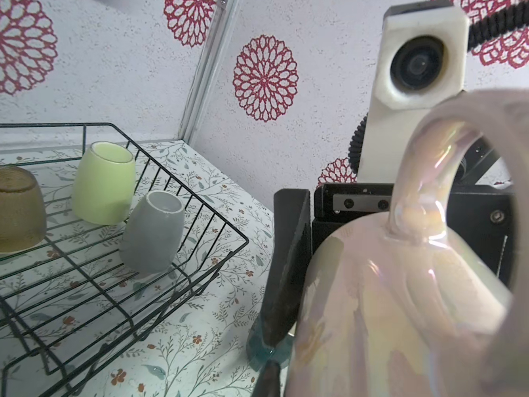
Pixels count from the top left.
**depth from camera for the rack
Use cm.**
Roughly 32.7 centimetres.

**Need depth of the grey cup from the camera. Use cm.**
About 38.7 centimetres from the camera.

**Length of the grey cup, in cm?**
close to 12.1 centimetres

**Checking: how far is the grey cup at (150, 243) from the rack at (44, 310), in cm?**
About 13.7 centimetres apart.

